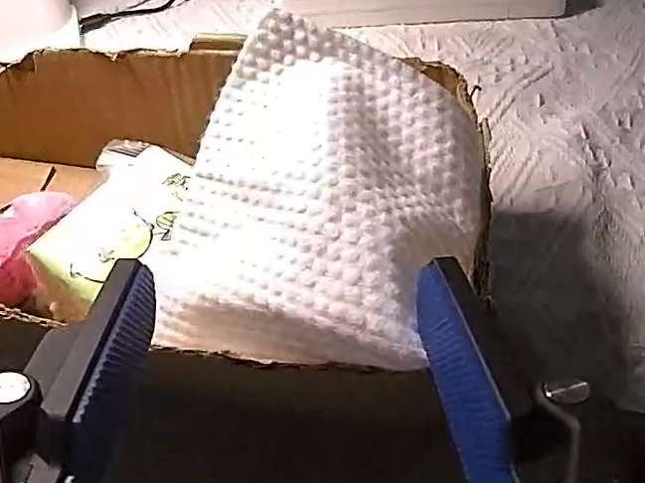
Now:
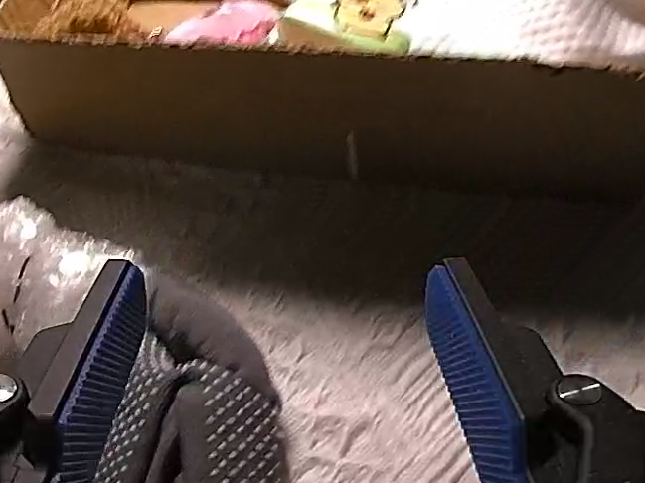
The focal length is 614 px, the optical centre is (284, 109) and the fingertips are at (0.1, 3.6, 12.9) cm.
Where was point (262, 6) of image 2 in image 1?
[54, 200]
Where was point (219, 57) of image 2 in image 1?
out of view
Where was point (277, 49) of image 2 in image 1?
out of view
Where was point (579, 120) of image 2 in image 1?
[327, 400]
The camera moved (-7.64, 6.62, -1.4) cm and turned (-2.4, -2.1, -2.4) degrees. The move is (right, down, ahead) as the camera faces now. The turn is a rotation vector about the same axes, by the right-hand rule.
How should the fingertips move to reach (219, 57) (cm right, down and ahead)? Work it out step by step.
Match in image 1: out of view, so can't triangulate
Depth by eye ≈ 18.8 cm
Right of the camera = (x − centre x) × depth / focal length = (219 − 284) × 18.8 / 614 = -2.0 cm
Down from the camera = (y − centre y) × depth / focal length = (57 − 109) × 18.8 / 614 = -1.6 cm
Offset = (right, down, depth) − fingertips = (-2.0, -1.6, 18.8) − (0.1, 3.6, 12.9) = (-2.1, -5.2, 5.9) cm
Would the fingertips close on that exact spot? no
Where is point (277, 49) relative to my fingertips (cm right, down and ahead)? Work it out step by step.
Match in image 1: out of view, so can't triangulate
Depth by eye ≈ 18.0 cm
Right of the camera = (x − centre x) × depth / focal length = (277 − 284) × 18.0 / 614 = -0.2 cm
Down from the camera = (y − centre y) × depth / focal length = (49 − 109) × 18.0 / 614 = -1.8 cm
Offset = (right, down, depth) − fingertips = (-0.2, -1.8, 18.0) − (0.1, 3.6, 12.9) = (-0.3, -5.4, 5.1) cm
Would the fingertips close on that exact spot? no
